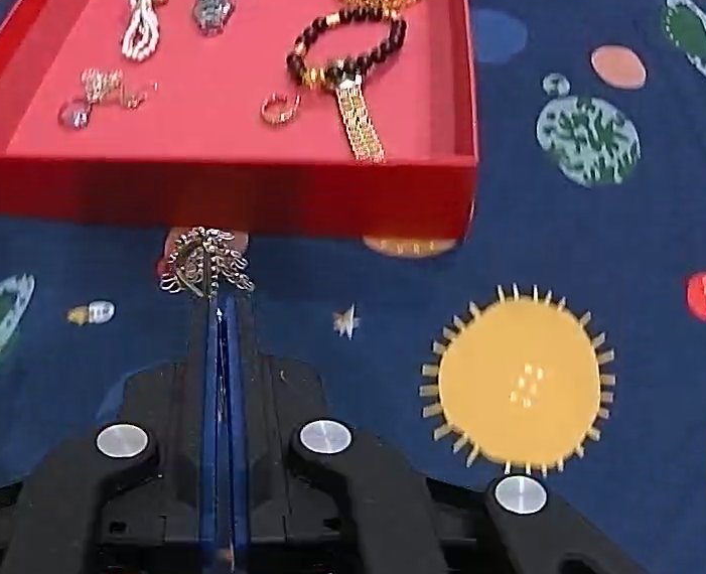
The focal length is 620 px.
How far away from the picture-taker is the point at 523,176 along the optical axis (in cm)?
26.1

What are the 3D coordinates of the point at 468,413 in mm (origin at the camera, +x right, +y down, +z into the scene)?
(42, 45, 217)

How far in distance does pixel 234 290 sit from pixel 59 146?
0.443 ft

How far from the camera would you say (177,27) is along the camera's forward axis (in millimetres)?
328

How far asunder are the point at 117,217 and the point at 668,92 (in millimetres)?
273

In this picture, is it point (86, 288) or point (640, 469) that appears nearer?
point (640, 469)

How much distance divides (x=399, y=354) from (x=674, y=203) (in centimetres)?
13.8

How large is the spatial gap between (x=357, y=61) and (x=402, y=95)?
1.06 inches

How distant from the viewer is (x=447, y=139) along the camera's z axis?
273 mm

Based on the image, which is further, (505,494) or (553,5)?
(553,5)

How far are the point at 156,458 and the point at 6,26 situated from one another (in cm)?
29.8

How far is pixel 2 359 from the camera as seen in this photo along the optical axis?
0.237 meters

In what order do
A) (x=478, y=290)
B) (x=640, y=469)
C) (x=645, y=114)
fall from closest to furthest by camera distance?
(x=640, y=469)
(x=478, y=290)
(x=645, y=114)

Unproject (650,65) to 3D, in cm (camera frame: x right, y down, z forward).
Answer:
(16.0, -10.4, 28.6)

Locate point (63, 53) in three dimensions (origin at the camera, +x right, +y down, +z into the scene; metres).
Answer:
(-0.172, -0.138, 0.327)

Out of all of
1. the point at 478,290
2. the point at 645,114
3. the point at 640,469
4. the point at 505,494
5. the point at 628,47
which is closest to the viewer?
the point at 505,494

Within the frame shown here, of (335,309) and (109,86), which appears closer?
(335,309)

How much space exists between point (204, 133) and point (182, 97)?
1.20 inches

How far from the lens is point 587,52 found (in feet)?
0.961

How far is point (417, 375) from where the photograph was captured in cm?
22.5

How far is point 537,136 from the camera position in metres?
0.269

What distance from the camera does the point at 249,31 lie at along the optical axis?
0.319 m

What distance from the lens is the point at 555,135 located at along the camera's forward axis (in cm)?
27.0
